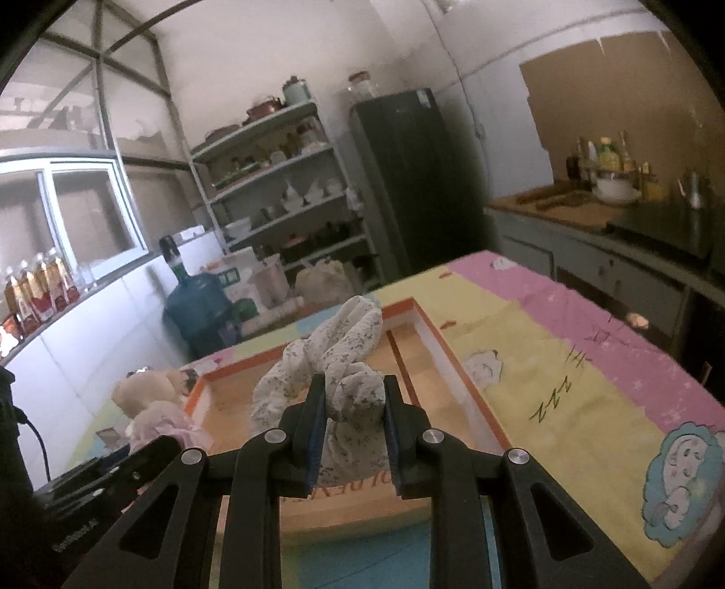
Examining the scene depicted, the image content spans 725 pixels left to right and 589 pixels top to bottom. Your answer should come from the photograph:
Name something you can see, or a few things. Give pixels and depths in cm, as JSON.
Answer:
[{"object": "bear", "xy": [150, 399], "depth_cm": 14.9}, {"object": "white floral fabric scrunchie", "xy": [335, 363], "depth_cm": 11.6}, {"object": "pastel cartoon cloth", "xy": [567, 363], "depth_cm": 18.1}]

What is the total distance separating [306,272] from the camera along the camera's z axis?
4.158 feet

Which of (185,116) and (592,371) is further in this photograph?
(185,116)

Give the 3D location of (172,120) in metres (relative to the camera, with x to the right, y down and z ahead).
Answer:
(-1.575, -1.623, 1.584)

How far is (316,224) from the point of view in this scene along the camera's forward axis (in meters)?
2.08

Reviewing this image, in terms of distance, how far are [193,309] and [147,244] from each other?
1.603ft

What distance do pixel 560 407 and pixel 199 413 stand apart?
0.37 meters

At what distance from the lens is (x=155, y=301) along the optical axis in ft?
2.97

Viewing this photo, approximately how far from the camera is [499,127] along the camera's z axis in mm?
1239

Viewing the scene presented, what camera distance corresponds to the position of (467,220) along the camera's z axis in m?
1.79

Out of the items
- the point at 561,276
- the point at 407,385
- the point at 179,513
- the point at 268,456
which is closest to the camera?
the point at 179,513

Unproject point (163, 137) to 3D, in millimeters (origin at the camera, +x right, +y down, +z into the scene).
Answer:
(-1511, -1356, 1478)

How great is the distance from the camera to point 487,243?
189.1cm

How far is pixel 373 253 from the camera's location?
79.01 inches

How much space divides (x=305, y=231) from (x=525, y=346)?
6.632 feet

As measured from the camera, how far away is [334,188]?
181.2 centimetres

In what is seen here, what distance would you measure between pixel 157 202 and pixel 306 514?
1.92 meters
